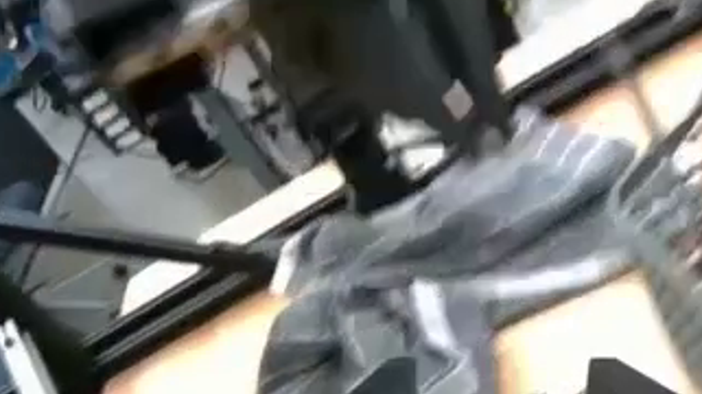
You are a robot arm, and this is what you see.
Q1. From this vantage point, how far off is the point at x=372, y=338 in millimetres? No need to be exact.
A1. ~500 mm

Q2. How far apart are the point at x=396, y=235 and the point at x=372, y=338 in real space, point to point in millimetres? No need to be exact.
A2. ~95 mm

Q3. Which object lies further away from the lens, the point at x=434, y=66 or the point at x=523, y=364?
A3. the point at x=523, y=364

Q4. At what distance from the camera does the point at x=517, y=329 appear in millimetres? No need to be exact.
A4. ~488 mm

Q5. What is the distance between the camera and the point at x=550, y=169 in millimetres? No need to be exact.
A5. ~562 mm

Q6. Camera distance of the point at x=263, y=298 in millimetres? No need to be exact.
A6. ~719 mm

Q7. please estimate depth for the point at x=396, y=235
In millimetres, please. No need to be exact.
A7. ~562 mm

